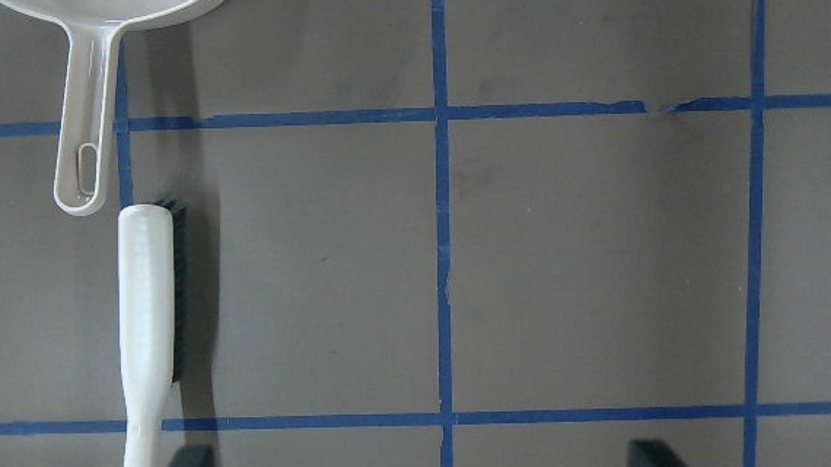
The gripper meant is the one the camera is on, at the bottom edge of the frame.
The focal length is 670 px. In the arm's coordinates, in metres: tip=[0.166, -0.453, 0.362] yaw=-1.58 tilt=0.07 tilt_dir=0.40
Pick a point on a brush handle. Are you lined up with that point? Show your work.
Brush handle: at (146, 226)
Where the gripper would land: (399, 275)
Offset right in the image ≈ -0.175 m
Offset up in the image ≈ 0.043 m
Image right, in the arm's axes = (cos(yaw), sin(yaw)) = (cos(-1.58), sin(-1.58)) = (-0.009, -1.000)
Image up, in the arm's axes = (-sin(yaw), cos(yaw)) = (1.000, -0.009)
Move = offset right × image right + offset up × image up = -0.175 × (-0.009, -1.000) + 0.043 × (1.000, -0.009) = (0.045, 0.175) m
Target = tip + move = (0.166, -0.453) + (0.045, 0.175) = (0.211, -0.278) m
Distance to move = √(0.045² + 0.175²) = 0.181 m
Lined up (within 0.02 m)? 0.181 ≥ 0.02, so no
